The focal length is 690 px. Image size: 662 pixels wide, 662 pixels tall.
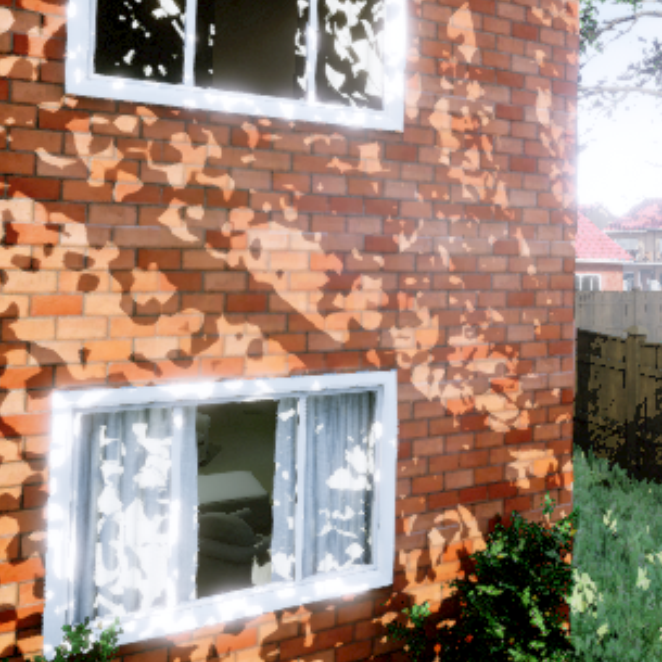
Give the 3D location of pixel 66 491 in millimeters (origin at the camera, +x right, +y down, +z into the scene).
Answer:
(-1363, 816, 4160)

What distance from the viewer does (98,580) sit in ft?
14.5

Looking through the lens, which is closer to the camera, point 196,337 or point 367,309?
point 196,337

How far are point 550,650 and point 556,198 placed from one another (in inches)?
124

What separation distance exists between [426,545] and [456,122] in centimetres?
293

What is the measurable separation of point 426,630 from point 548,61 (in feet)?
13.6

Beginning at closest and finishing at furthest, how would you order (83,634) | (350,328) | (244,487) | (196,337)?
(83,634) < (196,337) < (350,328) < (244,487)

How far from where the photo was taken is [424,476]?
4.88m

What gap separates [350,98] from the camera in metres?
4.58

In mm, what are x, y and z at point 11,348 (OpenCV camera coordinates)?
(-1619, 53, 4002)

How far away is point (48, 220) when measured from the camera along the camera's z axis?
3972 millimetres

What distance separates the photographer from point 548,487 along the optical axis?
5245 mm

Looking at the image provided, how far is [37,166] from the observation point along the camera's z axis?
3.92 m

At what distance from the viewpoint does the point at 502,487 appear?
5.11 m

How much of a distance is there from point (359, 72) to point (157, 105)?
136 centimetres

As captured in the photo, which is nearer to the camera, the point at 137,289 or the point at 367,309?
the point at 137,289

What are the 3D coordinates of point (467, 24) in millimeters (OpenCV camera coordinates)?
(972, -2183, 4619)

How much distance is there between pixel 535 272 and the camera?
5014 mm

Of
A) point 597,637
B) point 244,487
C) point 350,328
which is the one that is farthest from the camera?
point 244,487

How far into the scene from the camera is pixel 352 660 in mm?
4854

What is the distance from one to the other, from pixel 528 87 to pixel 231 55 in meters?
3.92

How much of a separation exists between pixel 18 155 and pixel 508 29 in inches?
130

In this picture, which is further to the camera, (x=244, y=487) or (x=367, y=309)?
(x=244, y=487)
